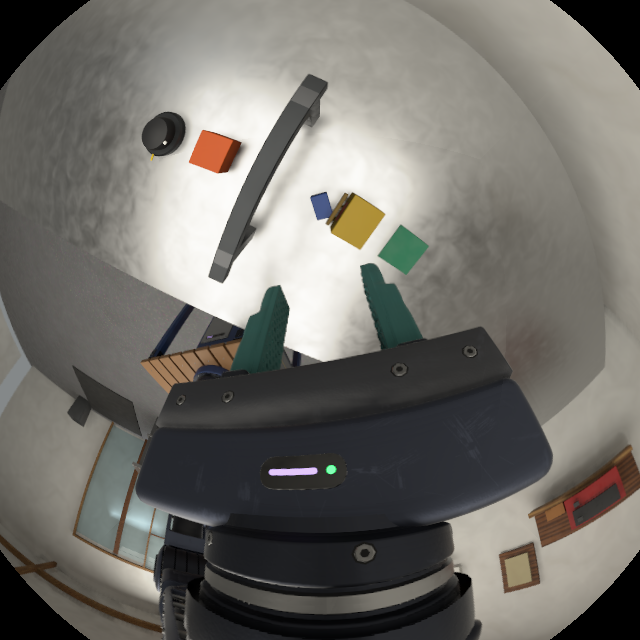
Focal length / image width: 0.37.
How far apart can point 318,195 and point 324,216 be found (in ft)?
0.145

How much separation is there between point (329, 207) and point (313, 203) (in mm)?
32

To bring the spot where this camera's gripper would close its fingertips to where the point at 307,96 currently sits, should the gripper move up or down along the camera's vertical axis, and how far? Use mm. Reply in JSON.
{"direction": "up", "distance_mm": 264}

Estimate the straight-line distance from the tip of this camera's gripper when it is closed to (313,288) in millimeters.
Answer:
416

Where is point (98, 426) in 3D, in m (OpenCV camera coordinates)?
(-4.659, 2.240, 3.071)

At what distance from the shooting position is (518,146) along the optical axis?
0.313m

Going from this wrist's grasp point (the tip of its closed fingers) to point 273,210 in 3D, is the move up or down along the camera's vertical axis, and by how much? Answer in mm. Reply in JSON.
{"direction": "up", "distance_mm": 206}

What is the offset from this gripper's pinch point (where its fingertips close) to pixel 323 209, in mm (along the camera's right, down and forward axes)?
(5, -193, 274)

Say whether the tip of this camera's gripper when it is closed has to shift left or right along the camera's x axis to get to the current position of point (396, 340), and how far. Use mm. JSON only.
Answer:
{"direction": "right", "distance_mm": 26}

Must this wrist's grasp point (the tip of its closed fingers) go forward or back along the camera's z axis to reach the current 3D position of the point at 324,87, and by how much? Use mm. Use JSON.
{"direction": "forward", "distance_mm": 48}

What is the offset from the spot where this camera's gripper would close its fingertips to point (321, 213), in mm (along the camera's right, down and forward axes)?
(1, -186, 279)

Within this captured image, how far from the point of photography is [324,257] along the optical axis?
51.6 cm

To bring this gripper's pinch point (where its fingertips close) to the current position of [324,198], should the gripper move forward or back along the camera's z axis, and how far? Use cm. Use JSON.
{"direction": "forward", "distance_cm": 26.1}

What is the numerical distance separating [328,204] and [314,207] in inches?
1.09

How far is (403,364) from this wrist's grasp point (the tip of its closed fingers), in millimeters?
100

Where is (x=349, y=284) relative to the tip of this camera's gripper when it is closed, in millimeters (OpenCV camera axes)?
(68, -64, 406)

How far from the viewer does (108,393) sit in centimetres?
256.6

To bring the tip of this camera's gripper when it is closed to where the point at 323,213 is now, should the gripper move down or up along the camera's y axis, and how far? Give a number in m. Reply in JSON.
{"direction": "up", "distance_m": 0.186}

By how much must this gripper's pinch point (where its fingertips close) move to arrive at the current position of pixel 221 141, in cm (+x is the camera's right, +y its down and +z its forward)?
(-17.7, -29.6, 16.2)

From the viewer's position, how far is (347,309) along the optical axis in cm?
60.1
